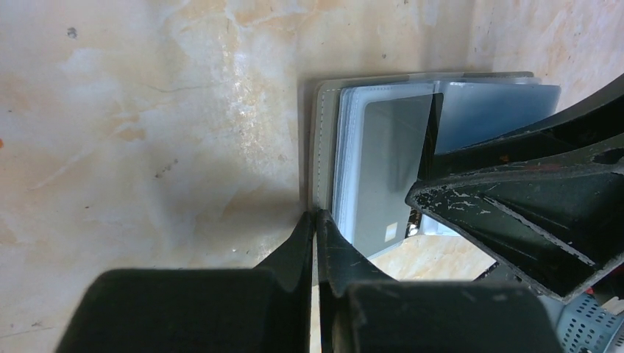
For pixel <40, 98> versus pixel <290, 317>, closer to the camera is pixel <290, 317>.
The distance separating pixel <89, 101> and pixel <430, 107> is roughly 142 mm.
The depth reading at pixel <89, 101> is 88 mm.
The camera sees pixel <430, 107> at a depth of 160 mm.
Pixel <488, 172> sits 137 mm from the camera.
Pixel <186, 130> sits 107 mm from the camera.
